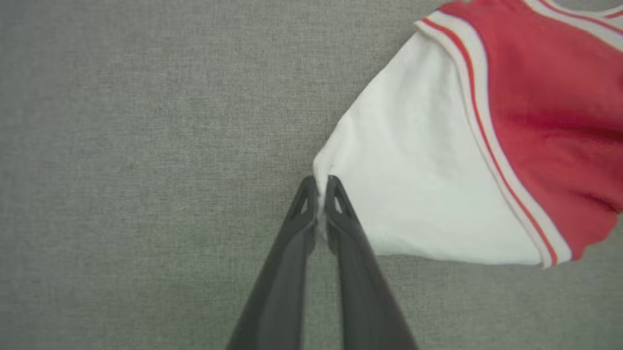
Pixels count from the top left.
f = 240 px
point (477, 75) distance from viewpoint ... 13.5 cm
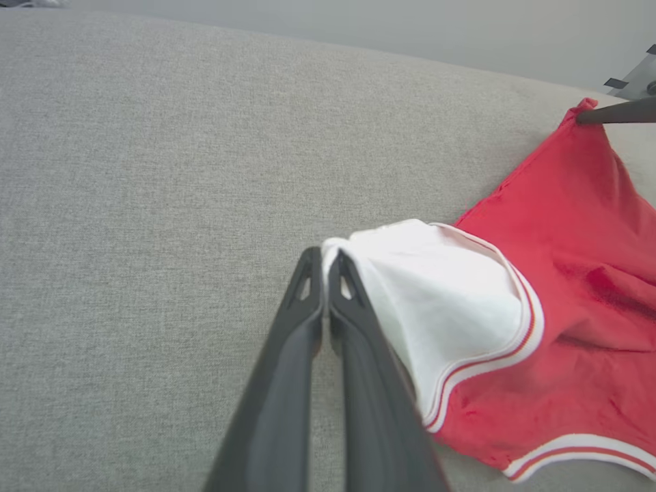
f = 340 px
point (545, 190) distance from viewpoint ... 31.6 cm
